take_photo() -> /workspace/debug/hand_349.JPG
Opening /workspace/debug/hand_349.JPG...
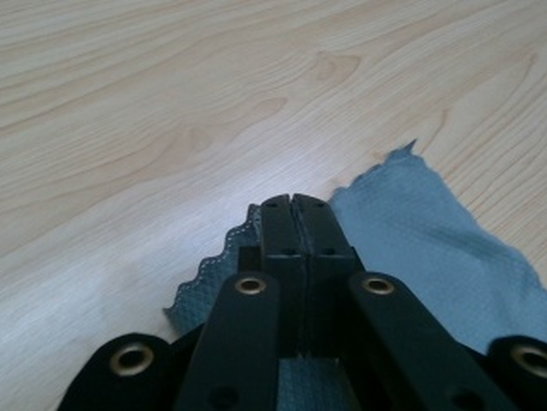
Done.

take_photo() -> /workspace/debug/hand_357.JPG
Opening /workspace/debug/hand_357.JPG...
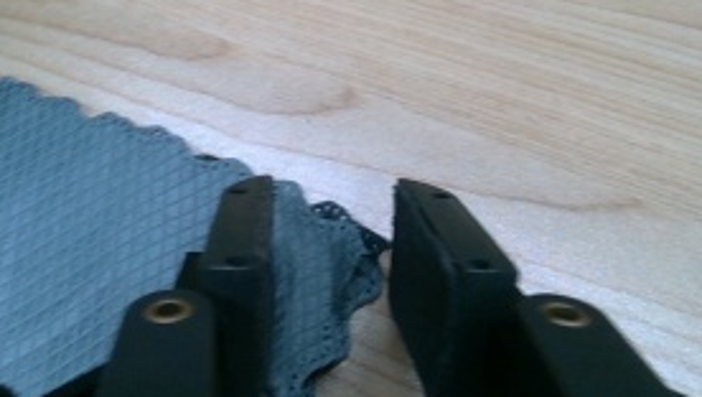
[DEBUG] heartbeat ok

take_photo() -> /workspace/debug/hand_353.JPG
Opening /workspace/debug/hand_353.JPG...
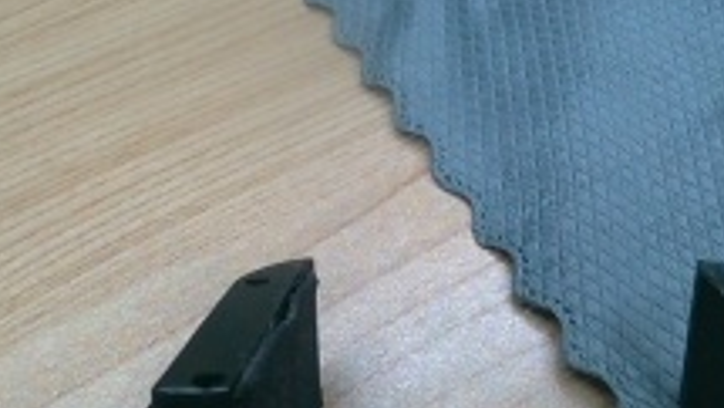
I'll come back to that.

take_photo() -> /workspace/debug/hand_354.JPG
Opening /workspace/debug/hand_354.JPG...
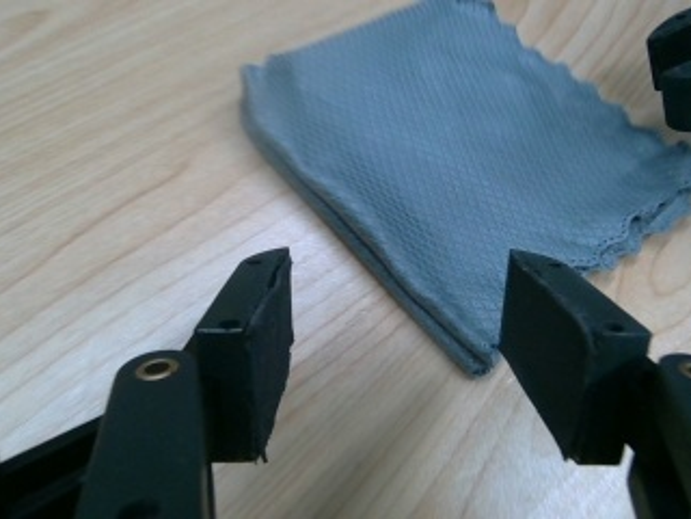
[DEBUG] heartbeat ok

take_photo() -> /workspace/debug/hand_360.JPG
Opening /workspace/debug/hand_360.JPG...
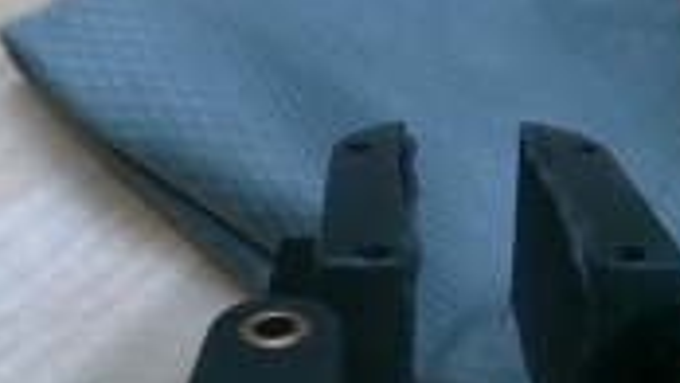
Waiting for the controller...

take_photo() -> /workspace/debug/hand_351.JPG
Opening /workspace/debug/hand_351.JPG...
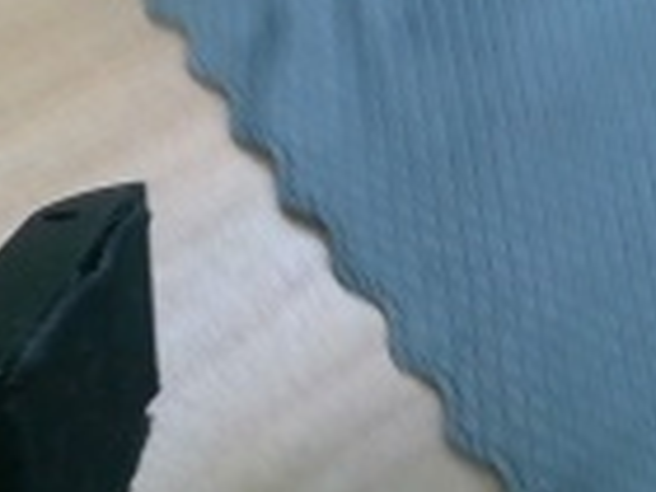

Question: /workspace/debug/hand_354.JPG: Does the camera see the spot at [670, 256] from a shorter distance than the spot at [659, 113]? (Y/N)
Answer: Y

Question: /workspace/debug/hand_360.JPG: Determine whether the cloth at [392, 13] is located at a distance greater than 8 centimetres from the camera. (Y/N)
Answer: Y

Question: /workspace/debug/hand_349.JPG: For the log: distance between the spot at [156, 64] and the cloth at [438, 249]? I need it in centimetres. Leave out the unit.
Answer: 17.9

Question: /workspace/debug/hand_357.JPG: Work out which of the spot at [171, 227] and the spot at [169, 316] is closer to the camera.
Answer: spot at [169, 316]

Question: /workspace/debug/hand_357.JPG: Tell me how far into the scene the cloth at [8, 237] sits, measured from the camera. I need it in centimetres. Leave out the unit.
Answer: 9.6

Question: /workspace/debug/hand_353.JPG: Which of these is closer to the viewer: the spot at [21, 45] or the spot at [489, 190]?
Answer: spot at [489, 190]

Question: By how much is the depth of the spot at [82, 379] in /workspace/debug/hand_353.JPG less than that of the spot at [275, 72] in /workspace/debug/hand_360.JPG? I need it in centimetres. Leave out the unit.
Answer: 4.8

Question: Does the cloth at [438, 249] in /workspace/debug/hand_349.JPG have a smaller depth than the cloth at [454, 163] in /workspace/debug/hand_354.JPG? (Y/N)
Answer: N

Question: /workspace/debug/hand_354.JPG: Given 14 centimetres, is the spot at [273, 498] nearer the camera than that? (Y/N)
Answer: Y

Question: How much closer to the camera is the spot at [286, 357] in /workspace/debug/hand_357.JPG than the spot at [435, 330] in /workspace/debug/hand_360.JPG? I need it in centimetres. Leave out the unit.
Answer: 4.2

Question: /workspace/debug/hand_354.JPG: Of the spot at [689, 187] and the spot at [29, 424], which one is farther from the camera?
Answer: spot at [689, 187]

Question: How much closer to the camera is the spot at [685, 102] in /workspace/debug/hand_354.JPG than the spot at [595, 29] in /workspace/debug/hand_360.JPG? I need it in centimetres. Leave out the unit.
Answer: 4.3

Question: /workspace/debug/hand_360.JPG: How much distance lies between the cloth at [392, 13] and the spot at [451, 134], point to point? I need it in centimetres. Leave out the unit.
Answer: 3.0

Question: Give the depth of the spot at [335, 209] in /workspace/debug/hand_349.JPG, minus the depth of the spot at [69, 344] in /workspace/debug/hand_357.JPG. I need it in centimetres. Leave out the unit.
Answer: 9.5

